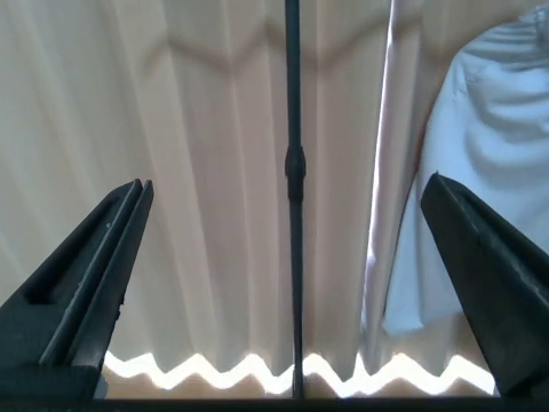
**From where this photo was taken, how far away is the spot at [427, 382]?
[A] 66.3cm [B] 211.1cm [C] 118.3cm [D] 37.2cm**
C

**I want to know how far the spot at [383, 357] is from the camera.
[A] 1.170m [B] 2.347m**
A

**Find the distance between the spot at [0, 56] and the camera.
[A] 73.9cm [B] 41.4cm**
A

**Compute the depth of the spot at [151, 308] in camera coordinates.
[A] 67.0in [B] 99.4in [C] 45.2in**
C

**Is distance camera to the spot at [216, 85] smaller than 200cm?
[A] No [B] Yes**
B

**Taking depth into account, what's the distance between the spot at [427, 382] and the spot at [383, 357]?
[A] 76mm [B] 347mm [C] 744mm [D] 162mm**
D

